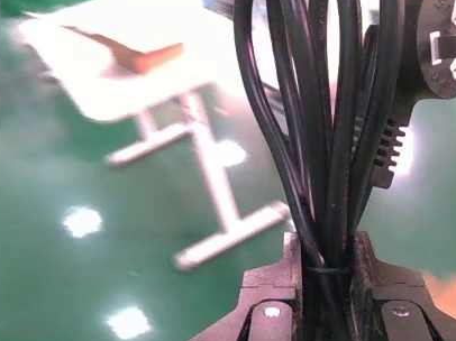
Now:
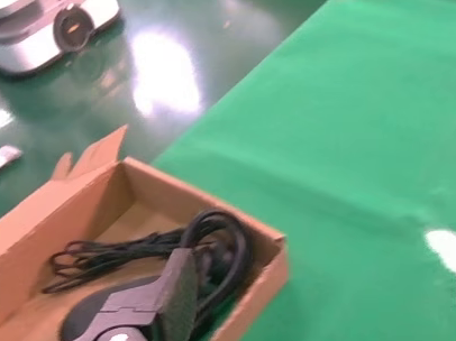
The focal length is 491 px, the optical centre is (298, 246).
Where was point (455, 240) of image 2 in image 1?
out of view
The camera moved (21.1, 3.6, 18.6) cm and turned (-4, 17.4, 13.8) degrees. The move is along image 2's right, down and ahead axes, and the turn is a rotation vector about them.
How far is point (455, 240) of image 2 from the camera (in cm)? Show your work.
Match in image 1: out of view, so can't triangulate
Estimated depth ≈ 41.5 cm
